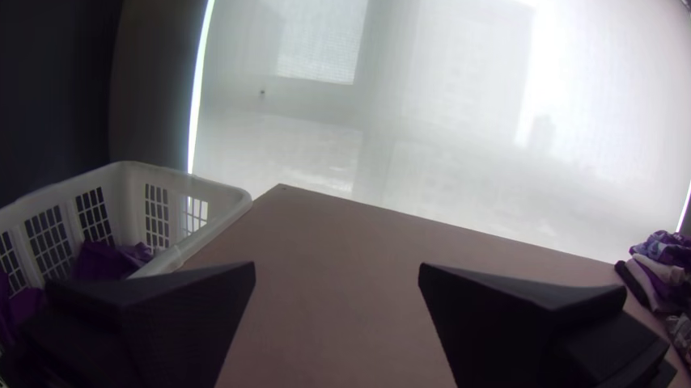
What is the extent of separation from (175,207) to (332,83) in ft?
1.482

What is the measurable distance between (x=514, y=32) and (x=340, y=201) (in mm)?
593

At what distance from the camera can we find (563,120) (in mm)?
542

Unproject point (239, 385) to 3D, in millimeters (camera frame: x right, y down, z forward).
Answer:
(-75, 137, 154)

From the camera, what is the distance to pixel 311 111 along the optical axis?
2.167ft

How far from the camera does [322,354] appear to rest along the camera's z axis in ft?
0.660

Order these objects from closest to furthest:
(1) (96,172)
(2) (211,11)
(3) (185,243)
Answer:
(3) (185,243), (1) (96,172), (2) (211,11)

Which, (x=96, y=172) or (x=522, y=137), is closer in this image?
(x=96, y=172)

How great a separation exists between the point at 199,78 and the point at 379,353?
822 mm

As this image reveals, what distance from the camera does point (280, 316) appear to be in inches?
9.11

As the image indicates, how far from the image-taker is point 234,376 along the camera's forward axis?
0.527 feet

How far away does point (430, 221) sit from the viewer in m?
0.510

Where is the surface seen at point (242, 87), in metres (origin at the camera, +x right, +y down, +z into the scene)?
(-0.273, -0.286, 0.673)

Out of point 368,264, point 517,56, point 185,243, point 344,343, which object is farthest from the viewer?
point 517,56

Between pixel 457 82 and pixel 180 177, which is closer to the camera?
pixel 180 177

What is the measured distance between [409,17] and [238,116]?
511 millimetres

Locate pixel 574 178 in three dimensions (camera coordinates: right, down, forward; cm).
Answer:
(62.7, -4.7, 57.4)

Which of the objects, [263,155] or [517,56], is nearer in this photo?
[517,56]

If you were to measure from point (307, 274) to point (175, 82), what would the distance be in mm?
783

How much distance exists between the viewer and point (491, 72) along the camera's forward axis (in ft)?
1.819

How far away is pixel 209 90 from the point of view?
2.277ft

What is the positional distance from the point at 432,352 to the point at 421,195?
1.599 feet

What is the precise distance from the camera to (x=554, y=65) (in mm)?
506
